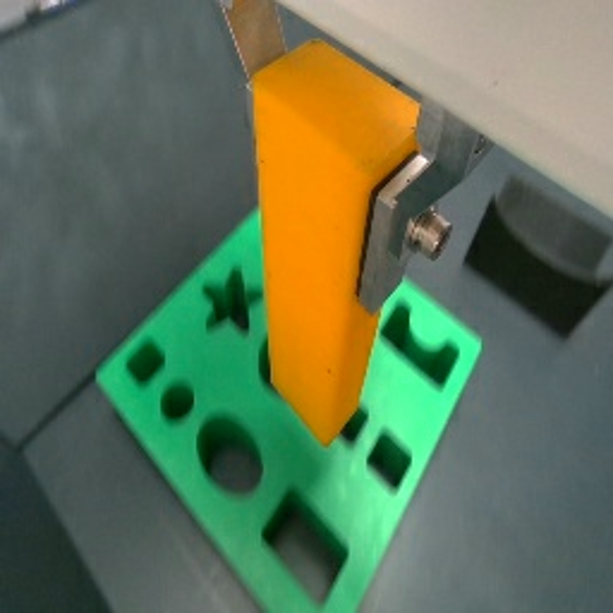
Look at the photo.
* **point 56,231 depth (from camera) (millimetres):** 325
* **true distance point 183,590 to point 116,537 (millimetres):** 63
* **depth at point 527,211 (millimetres):** 441
* **point 116,537 z-depth (millimetres):** 292
* **viewer distance to point 185,44 (millimetres):** 385
* **camera depth of point 391,530 (millimetres):** 255
* **estimated depth of point 247,470 (millimetres):** 316
